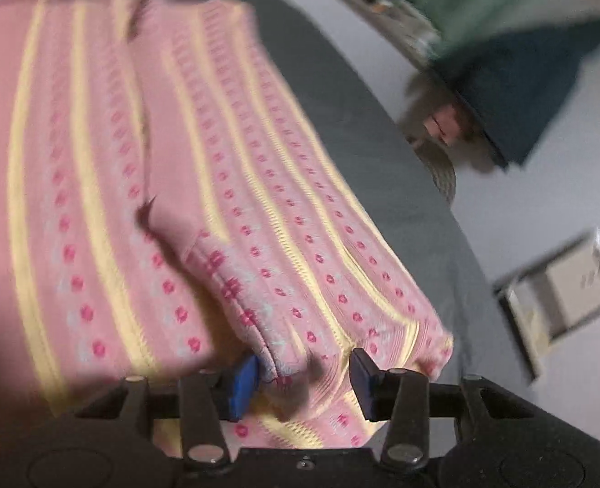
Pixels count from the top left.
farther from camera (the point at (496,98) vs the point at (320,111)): The point at (496,98)
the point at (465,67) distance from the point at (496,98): 18.1 cm
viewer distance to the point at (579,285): 117.7 cm
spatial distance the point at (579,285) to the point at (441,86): 111.8 cm
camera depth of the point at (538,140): 112.5 cm
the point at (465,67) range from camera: 113.9 cm
